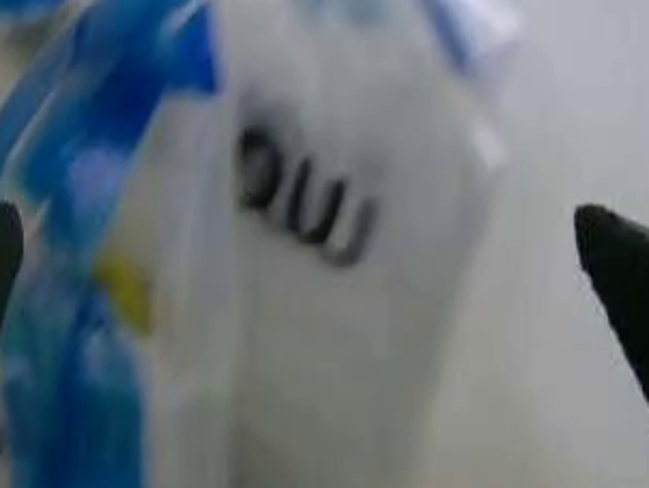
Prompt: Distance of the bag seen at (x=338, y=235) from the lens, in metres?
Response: 0.331 meters

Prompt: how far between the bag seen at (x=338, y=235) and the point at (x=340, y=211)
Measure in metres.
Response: 0.008 meters

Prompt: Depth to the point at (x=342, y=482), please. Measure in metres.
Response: 0.347 meters

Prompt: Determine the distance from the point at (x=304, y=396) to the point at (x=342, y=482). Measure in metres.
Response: 0.037 meters

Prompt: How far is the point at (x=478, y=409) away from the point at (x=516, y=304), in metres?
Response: 0.044 meters

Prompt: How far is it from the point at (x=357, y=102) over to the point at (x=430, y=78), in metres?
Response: 0.033 meters

